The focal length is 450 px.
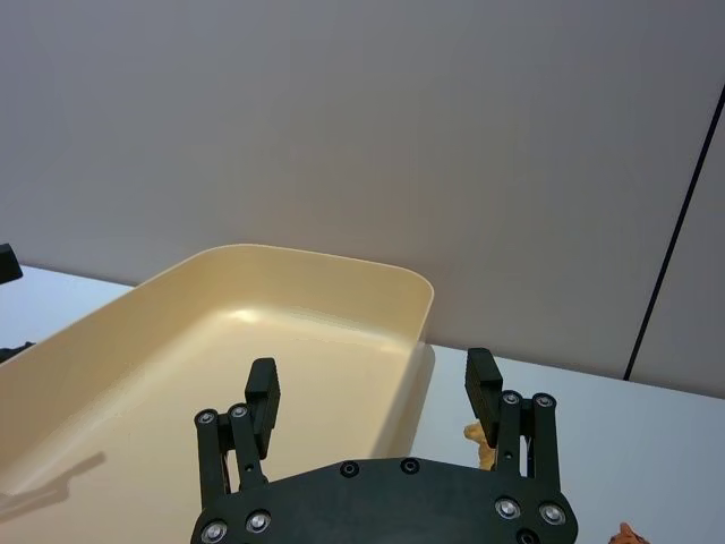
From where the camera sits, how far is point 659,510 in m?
0.294

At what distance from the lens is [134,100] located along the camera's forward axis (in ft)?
1.437

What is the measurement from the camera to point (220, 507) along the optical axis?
0.349 ft

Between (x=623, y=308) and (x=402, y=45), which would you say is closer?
(x=402, y=45)

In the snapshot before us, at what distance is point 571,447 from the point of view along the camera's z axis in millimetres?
341

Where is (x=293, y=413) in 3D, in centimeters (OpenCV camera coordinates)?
(-5.4, 11.4, 36.1)

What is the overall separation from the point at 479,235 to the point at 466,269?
0.119 feet

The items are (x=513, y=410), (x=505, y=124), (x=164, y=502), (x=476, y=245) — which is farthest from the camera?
(x=476, y=245)

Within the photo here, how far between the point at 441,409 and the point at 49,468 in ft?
0.958

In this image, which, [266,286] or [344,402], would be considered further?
[266,286]

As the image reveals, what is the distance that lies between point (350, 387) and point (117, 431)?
18.6cm

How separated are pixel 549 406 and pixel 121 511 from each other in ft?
0.919

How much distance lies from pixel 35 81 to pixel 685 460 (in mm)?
685

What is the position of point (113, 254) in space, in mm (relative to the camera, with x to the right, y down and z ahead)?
(-303, -22, 543)

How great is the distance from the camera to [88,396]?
1.129 feet

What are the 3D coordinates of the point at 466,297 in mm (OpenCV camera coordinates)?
(100, 24, 426)

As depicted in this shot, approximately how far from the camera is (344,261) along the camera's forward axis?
443mm

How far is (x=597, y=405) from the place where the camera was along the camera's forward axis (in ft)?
1.245

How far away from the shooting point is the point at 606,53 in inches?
12.06

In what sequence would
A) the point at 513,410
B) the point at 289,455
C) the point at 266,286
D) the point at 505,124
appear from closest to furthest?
the point at 513,410 → the point at 289,455 → the point at 505,124 → the point at 266,286

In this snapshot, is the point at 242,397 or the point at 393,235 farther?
the point at 393,235

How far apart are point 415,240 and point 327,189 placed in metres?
0.095

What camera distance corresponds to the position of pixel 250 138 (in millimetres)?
420
